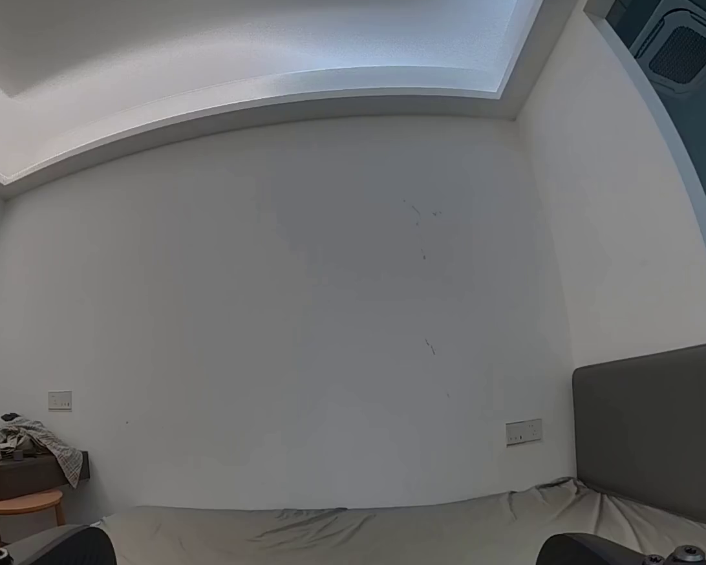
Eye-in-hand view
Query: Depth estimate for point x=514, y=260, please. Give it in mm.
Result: 1623
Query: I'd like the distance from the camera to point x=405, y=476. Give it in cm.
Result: 132.7
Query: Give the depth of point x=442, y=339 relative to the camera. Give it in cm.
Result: 150.3
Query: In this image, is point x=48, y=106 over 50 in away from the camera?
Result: yes
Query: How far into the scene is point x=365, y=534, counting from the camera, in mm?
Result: 1002
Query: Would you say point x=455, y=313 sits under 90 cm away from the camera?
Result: no
